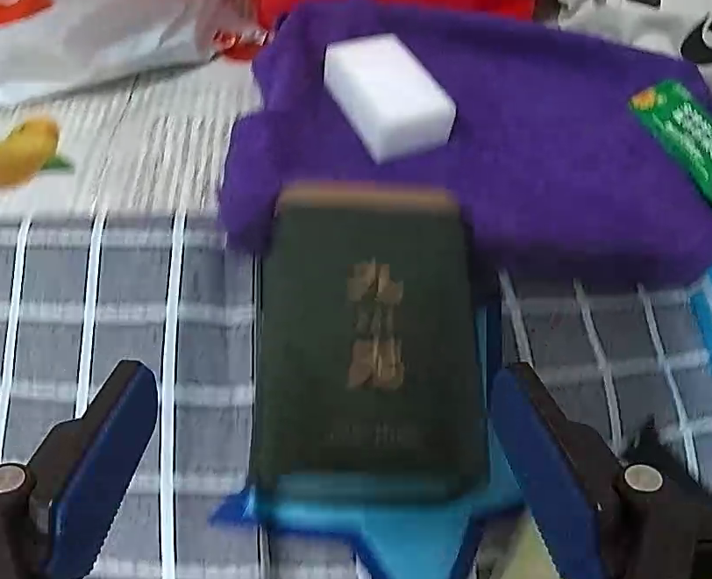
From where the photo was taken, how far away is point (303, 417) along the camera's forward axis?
0.171 metres

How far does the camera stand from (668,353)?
26.1 centimetres

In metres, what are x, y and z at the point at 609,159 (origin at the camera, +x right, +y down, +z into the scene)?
(0.175, -0.084, 0.332)

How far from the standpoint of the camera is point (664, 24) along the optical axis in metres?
0.354

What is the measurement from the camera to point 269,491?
0.687 feet

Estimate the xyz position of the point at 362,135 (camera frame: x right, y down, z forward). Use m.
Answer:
(0.004, -0.092, 0.313)

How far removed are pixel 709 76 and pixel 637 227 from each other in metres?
0.224

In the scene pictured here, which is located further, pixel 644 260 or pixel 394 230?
pixel 644 260

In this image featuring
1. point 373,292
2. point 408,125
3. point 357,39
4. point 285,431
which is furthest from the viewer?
point 357,39

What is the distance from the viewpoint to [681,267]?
26.3cm

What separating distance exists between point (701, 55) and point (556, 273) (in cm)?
28.7

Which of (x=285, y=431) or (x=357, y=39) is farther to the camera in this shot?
(x=357, y=39)

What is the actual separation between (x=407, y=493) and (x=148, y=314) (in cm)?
14.1

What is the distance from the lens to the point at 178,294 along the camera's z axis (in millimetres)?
246

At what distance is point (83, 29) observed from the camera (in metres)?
0.272

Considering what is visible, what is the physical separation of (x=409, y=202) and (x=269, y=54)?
0.165m

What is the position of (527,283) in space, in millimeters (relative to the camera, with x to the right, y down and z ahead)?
(90, -2, 275)

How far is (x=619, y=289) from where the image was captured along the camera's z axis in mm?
279

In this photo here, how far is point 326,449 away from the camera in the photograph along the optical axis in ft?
0.544

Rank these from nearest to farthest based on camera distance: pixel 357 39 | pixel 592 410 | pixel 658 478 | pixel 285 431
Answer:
pixel 658 478
pixel 285 431
pixel 592 410
pixel 357 39

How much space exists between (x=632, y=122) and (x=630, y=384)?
0.218 meters

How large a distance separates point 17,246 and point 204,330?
0.369ft

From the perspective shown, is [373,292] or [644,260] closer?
[373,292]
